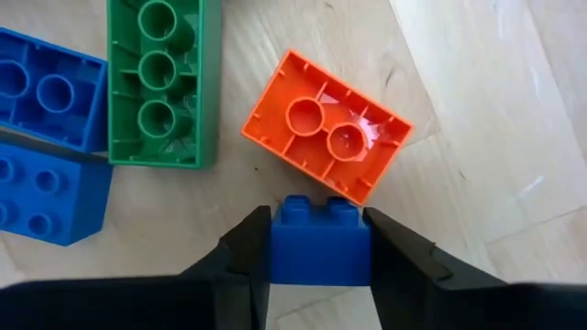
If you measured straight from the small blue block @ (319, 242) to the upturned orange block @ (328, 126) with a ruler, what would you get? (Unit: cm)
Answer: 3.7 centimetres
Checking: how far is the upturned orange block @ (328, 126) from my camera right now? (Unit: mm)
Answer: 96 millimetres
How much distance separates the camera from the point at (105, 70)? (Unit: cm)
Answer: 9.6 centimetres
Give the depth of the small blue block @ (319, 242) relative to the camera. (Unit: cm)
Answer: 8.8 centimetres
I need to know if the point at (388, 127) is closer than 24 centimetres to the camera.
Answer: yes
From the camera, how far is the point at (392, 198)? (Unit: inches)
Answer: 4.7 inches
